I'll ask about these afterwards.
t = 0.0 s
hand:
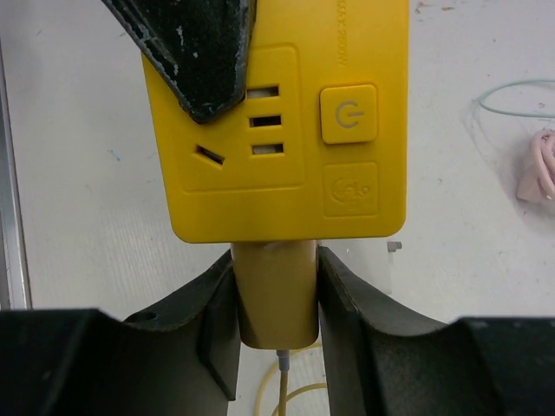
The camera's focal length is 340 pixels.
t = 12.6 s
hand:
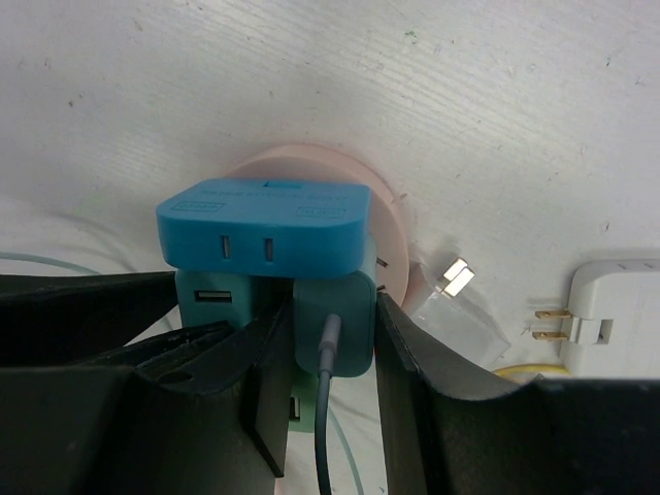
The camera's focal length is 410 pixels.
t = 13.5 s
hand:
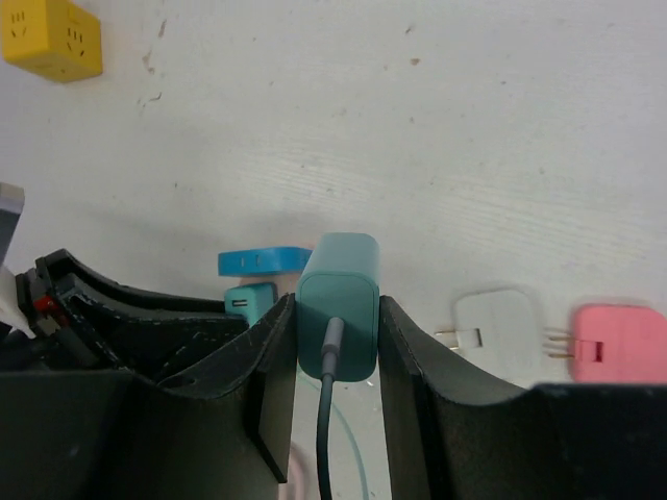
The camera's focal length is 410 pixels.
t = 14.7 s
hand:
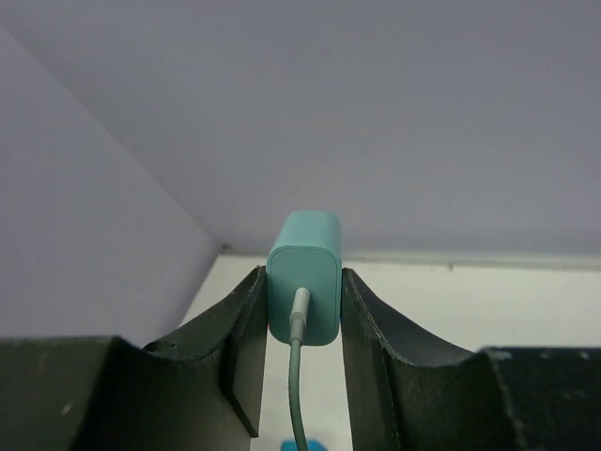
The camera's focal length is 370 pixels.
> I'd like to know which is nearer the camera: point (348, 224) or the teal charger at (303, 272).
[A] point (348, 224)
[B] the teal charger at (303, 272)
B
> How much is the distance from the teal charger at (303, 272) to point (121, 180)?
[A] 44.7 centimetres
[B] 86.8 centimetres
B
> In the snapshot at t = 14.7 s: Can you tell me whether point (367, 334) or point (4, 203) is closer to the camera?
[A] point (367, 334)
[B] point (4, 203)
A
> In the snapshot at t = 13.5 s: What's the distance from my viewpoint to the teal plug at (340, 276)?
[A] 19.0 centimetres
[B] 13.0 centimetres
B
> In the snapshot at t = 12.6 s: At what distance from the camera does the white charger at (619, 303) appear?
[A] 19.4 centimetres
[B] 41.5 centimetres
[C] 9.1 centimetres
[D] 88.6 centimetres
A
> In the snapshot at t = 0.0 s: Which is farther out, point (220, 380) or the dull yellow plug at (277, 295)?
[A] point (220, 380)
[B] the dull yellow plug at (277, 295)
B
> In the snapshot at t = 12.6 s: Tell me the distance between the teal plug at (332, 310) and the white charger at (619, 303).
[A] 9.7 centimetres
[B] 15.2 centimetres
B
